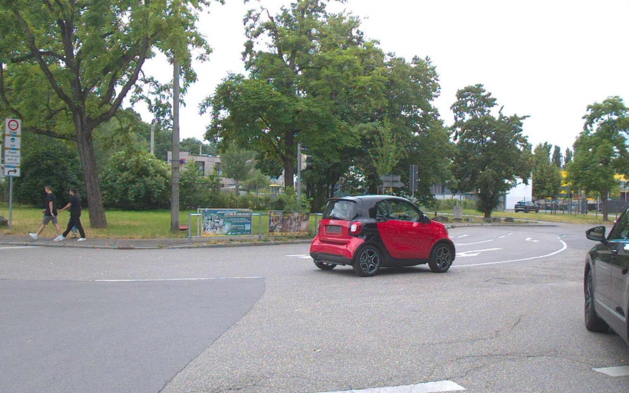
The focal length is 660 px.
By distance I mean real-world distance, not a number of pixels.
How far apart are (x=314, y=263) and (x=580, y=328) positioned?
635 cm

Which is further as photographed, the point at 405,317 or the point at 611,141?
the point at 611,141

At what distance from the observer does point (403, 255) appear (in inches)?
513

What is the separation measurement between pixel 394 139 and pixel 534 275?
3364 cm

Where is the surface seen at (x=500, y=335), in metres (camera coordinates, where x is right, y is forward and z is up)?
(2.03, 7.21, -1.45)

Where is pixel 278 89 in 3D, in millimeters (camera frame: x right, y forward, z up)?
(-1607, 29529, 4555)

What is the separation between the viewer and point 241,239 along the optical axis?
76.5 feet

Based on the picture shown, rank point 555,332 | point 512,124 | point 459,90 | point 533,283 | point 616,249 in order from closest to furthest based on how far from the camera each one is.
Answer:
point 616,249 → point 555,332 → point 533,283 → point 512,124 → point 459,90

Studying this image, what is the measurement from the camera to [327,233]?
41.7ft

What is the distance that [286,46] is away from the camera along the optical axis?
30.5 metres

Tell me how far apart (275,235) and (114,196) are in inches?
859

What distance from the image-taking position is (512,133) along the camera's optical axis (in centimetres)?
6270

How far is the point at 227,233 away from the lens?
2325 cm

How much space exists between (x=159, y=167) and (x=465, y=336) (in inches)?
1509

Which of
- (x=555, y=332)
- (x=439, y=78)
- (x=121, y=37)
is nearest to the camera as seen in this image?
(x=555, y=332)

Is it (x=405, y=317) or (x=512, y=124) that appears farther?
(x=512, y=124)

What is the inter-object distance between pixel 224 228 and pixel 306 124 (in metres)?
9.79

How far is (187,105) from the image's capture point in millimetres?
26125

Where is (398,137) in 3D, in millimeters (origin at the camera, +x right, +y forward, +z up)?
(5922, 46649, 3960)

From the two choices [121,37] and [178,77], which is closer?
[121,37]

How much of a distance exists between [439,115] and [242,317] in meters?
45.5

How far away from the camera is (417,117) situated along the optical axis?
50.0 meters

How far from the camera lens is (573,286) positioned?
11.3 meters
